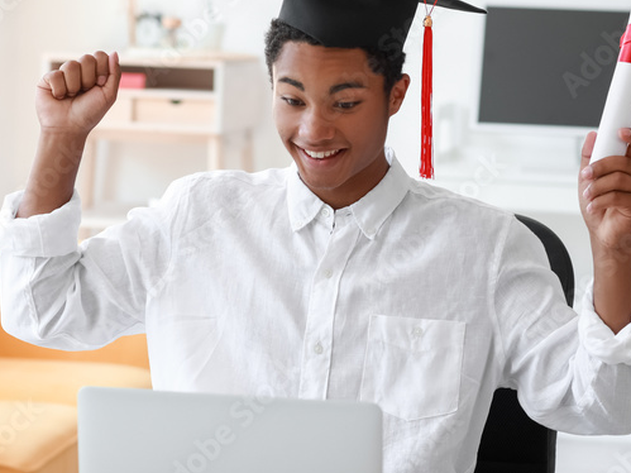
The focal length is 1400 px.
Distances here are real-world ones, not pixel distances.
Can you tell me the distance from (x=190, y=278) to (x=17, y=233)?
249 mm

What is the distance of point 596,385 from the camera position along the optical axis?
1509 millimetres

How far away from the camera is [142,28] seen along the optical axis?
14.8 feet

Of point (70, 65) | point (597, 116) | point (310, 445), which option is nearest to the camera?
point (310, 445)

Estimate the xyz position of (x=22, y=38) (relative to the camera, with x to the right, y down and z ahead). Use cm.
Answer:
(-98, -66, 468)

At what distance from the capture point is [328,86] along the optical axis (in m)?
1.63

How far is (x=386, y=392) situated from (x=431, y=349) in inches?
3.0

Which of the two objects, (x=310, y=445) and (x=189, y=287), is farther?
(x=189, y=287)

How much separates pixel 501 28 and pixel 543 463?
259 centimetres

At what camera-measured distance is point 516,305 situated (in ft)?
5.59

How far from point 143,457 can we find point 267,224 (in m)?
0.59

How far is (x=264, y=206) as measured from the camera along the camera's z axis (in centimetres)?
176

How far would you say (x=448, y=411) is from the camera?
1.66 meters

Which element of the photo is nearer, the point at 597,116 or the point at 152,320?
the point at 152,320

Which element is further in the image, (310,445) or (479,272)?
(479,272)

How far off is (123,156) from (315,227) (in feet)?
9.97

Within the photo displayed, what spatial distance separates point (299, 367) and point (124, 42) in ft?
10.2

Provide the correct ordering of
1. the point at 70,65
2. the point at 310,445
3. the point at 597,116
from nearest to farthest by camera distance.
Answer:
1. the point at 310,445
2. the point at 70,65
3. the point at 597,116

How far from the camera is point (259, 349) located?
1.69 m

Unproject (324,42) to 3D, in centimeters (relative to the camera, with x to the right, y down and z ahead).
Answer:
(1, -22, 162)

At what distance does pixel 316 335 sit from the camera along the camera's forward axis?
1677mm

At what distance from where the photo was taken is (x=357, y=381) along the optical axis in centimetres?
167

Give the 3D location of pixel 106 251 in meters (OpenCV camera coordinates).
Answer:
(-0.26, 0.02, 1.73)
